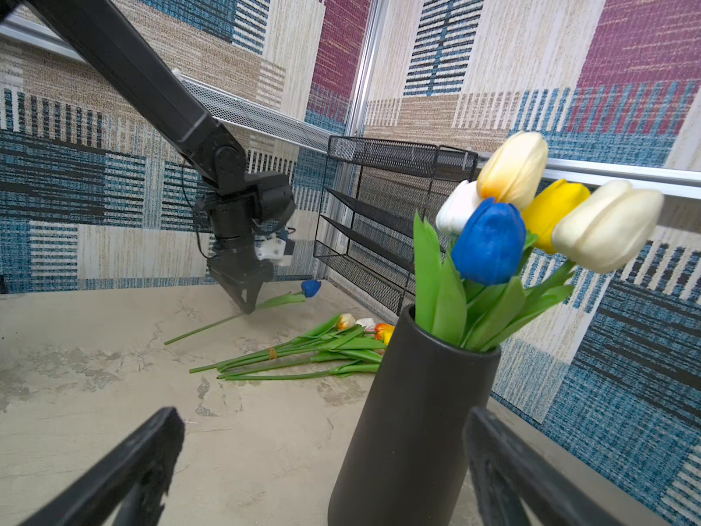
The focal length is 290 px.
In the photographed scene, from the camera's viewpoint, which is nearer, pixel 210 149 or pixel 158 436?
pixel 158 436

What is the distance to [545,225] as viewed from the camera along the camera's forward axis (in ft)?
0.651

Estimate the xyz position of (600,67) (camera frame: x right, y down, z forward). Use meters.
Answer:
(0.376, -0.278, 0.482)

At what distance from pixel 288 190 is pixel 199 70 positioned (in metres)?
0.378

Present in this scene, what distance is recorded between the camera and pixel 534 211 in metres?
0.209

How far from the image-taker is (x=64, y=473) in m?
0.252

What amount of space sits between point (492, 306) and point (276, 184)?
34.6 centimetres

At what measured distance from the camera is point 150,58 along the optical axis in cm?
28.5

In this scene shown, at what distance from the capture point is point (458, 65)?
64.5 cm

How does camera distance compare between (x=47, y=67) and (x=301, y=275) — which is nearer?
(x=47, y=67)

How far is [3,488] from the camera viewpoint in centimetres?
22.7

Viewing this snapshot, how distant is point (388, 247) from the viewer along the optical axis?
784 millimetres

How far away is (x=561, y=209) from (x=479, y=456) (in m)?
0.160

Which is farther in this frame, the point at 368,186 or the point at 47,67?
the point at 368,186

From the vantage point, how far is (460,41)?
636 mm

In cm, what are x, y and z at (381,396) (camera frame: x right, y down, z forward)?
(2.2, 9.4, 22.8)

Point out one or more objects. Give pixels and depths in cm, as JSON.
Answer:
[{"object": "blue tulip", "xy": [311, 287], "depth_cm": 74.6}]

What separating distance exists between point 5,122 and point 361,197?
2.413 feet
